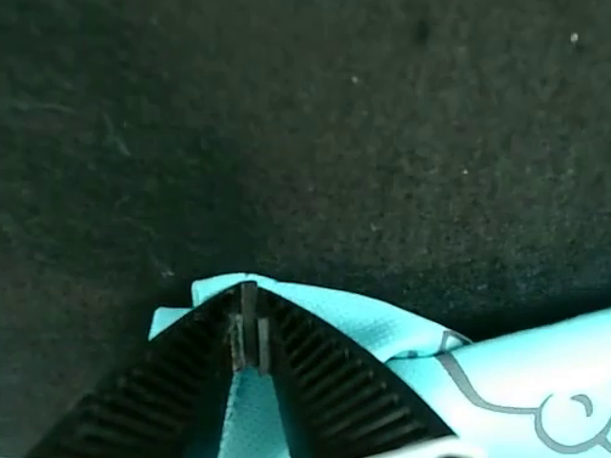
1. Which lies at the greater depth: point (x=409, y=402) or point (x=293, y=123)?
point (x=293, y=123)
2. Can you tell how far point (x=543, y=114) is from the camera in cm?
12.5
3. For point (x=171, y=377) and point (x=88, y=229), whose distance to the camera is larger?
point (x=88, y=229)
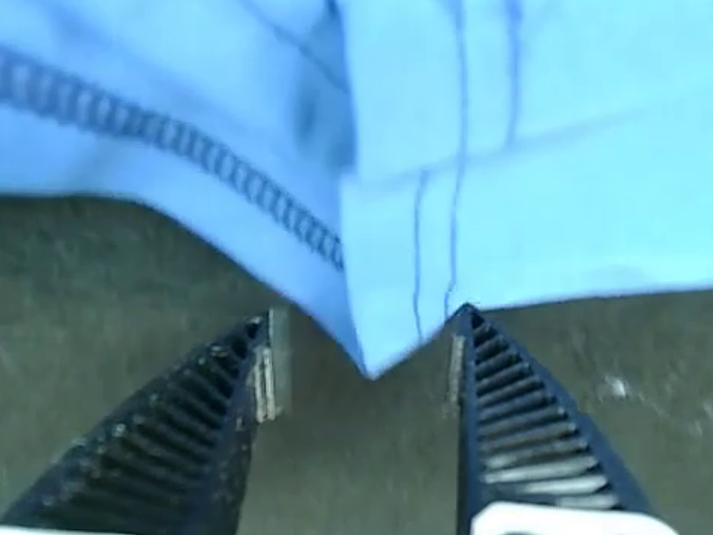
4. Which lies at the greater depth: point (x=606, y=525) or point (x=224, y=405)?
point (x=224, y=405)
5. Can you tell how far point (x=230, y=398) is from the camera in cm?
11.0
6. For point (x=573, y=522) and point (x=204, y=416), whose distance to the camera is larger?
point (x=204, y=416)
